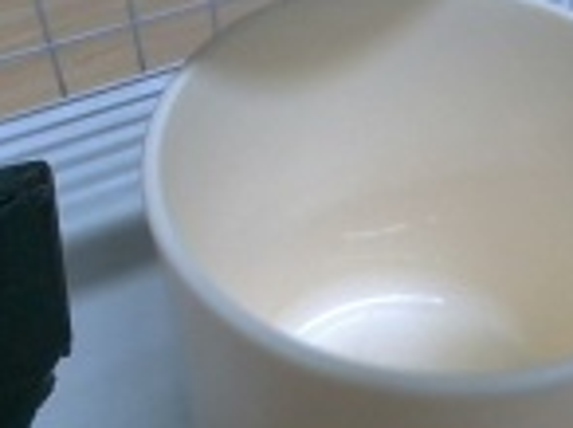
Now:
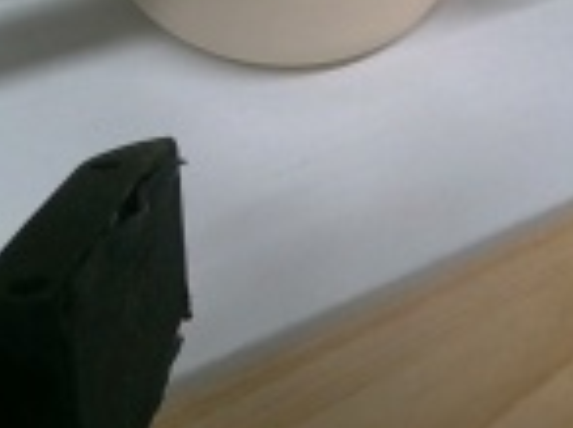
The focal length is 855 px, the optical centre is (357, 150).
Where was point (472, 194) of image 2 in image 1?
hidden
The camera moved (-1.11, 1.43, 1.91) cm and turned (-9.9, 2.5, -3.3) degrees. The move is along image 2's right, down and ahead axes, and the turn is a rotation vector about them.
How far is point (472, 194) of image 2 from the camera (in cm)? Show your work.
In image 1: hidden, so can't triangulate
Estimated depth ≈ 18.2 cm
